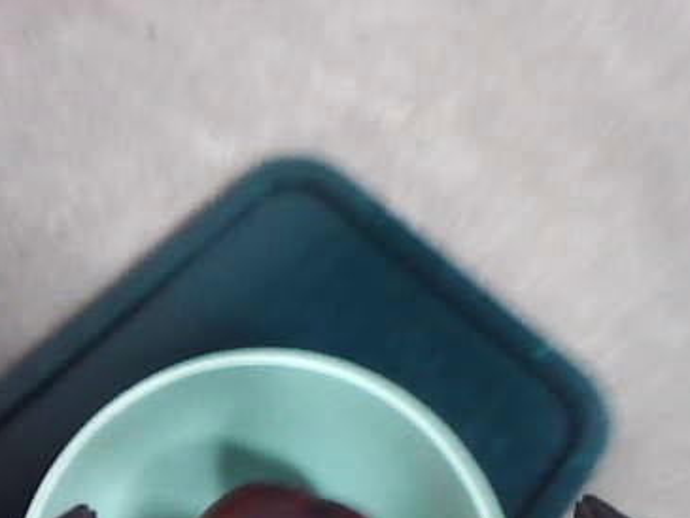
The picture puts the spot at column 600, row 341 at a depth of 328 millimeters.
As the crow flies, the spot at column 458, row 388 to the spot at column 465, row 316 is 29 millimeters.
Seen from the camera, the spot at column 155, row 176 lies at a depth of 322 millimeters.
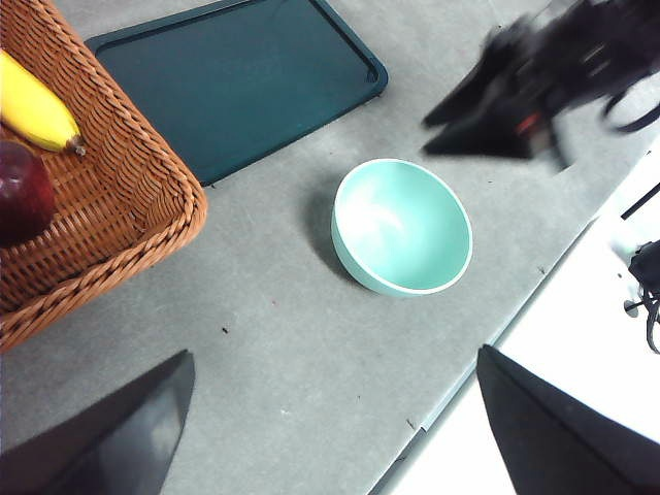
The picture puts the plum at column 20, row 192 at a depth of 272 millimeters.
As the crow flies, the woven basket at column 124, row 206 to the plum at column 20, row 192 is 78 millimeters.
Seen from the camera, the teal bowl at column 401, row 228 lies at a depth of 441 millimeters.
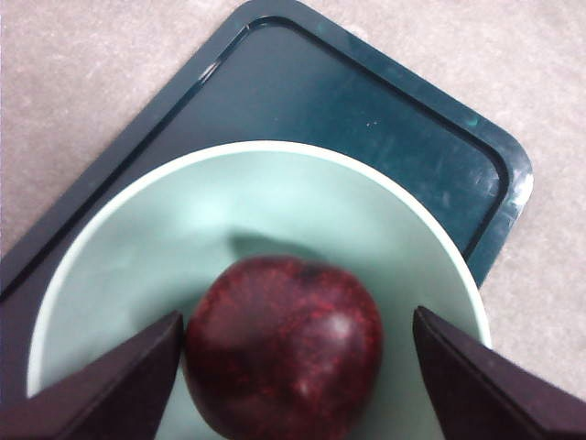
The picture puts the spot at column 535, row 205 at a depth of 195 millimeters.
As the crow flies, the pale green bowl at column 120, row 248 to the flat dark tray at column 439, row 156 is 142 millimeters.
Seen from the camera, the spot at column 385, row 245 lies at a depth of 141 millimeters.
